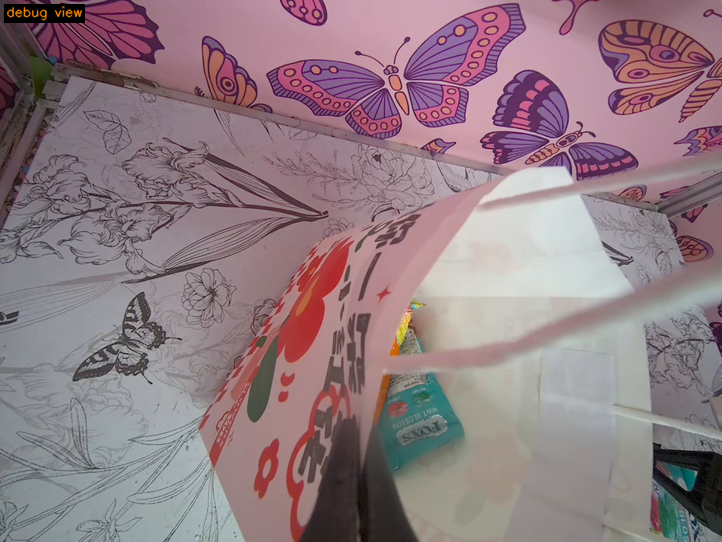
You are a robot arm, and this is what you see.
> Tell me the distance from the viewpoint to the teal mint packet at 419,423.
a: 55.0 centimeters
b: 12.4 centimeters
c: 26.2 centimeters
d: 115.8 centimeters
c
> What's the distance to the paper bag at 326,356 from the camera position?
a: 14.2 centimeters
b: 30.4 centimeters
a
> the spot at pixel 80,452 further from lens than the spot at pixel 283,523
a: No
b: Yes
b
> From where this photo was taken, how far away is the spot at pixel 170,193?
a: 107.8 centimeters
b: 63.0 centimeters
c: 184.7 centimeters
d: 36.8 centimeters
d
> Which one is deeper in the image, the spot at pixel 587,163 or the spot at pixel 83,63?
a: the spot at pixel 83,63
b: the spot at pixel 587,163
b
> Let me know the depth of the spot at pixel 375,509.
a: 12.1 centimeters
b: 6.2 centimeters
b
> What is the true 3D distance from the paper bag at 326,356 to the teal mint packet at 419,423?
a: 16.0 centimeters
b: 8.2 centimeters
a
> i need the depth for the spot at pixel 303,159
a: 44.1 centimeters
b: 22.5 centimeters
a
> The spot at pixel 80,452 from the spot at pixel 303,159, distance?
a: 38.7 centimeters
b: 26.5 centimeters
a
